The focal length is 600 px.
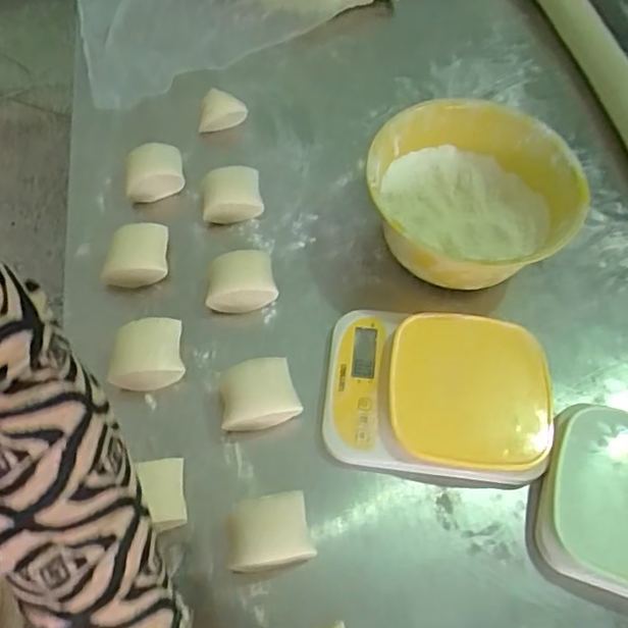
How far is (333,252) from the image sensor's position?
0.632 meters

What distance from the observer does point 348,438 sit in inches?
20.61

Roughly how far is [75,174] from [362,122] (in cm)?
33.7

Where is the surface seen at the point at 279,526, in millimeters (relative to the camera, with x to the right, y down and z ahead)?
(-26, 163, 464)

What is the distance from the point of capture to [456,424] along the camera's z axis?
1.695ft

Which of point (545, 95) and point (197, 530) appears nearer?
point (197, 530)

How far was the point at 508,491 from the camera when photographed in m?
0.523

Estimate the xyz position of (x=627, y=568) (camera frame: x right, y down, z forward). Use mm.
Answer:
(242, 196, 467)

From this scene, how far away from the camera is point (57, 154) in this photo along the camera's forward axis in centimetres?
157.6

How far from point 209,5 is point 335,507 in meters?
0.635

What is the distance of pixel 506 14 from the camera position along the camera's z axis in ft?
2.861

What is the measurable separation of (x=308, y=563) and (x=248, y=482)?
0.269ft

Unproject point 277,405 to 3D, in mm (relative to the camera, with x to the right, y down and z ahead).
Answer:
(-31, 78, 515)

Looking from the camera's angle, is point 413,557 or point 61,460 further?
point 413,557

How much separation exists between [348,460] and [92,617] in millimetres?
265

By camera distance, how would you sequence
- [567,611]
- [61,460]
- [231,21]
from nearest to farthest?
[61,460], [567,611], [231,21]

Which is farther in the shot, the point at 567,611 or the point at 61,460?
the point at 567,611

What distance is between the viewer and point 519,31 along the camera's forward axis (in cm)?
84.7

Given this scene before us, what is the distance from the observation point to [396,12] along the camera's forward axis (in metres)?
0.856

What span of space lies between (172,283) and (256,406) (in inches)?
7.13

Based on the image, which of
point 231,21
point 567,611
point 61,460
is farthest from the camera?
point 231,21

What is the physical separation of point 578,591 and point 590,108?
57.9 cm

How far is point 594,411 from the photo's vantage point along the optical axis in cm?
53.8
